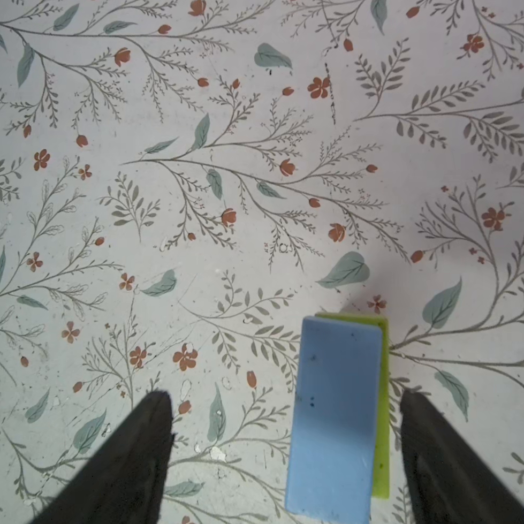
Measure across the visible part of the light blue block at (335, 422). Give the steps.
True size ≈ 2.9 cm
Endpoints: (292, 419), (376, 426)
Apparent size = √((376 − 292)² + (426 − 419)²) = 84 px
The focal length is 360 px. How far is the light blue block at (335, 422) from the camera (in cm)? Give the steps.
Distance = focal length × true size ÷ apparent size = 360 × 2.9 ÷ 84 = 12.4 cm
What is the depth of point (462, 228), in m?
0.226
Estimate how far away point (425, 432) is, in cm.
7.9
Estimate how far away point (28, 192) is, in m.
0.296
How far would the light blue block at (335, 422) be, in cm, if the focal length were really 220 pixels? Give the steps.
Distance = focal length × true size ÷ apparent size = 220 × 2.9 ÷ 84 = 7.6 cm
